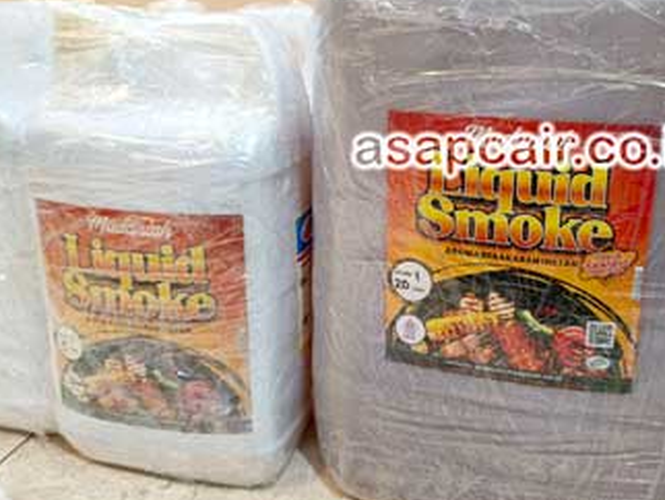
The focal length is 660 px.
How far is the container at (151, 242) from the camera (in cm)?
49.6
